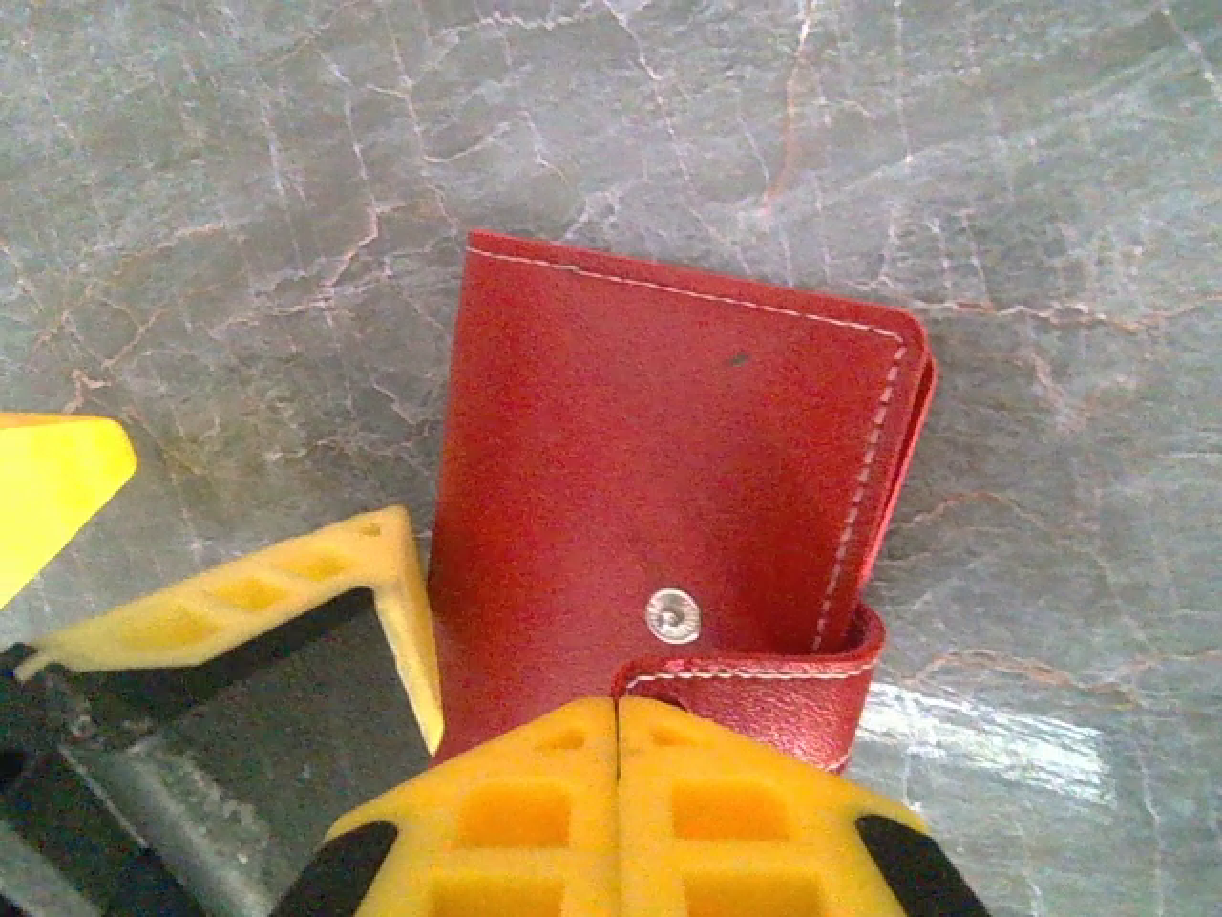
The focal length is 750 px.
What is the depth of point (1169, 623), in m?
0.106
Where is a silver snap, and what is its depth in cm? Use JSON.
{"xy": [673, 612], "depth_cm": 11.2}
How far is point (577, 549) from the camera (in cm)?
11.6
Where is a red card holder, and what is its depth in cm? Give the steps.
Location: (680, 444)
Opposite edges: (440, 490), (871, 562)
Size in pixels = sqrt((871 - 440)^2 + (562 - 490)^2) = 437 px
Actual size ≈ 6.9 cm
Depth = focal length * actual size / size in pixels = 750 * 6.9 / 437 = 11.8 cm
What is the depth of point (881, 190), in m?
0.109
